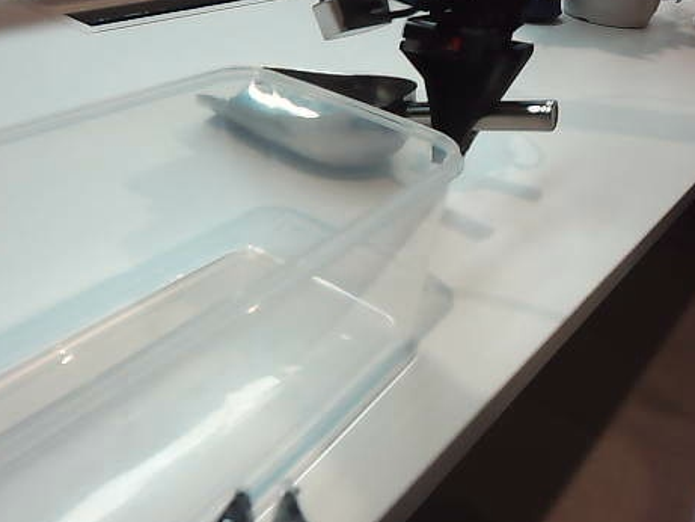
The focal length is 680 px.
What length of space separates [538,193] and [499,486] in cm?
88.3

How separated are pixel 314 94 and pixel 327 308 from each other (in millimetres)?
106

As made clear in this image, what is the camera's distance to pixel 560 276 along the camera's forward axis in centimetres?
40.8

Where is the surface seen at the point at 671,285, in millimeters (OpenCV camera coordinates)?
(852, 65, 1829)

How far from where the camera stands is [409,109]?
460mm

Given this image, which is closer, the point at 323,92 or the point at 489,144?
the point at 323,92

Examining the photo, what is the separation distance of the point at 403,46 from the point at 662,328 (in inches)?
58.29

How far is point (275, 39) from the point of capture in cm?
70.6

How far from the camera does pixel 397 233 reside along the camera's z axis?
290 millimetres

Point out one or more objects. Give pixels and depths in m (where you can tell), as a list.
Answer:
- metal ice scoop (308,124): 0.342 m
- white table (563,228): 0.456 m
- transparent plastic box (336,260)

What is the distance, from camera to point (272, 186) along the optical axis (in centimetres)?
40.8

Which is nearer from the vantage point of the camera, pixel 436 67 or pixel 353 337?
pixel 353 337

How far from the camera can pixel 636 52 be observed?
816 mm

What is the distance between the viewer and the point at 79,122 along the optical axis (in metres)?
0.292

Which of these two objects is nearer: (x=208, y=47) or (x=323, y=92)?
(x=323, y=92)

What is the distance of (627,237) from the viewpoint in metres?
0.456

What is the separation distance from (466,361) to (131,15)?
562mm

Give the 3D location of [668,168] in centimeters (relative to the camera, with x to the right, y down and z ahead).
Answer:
(25.7, -7.4, 55.4)
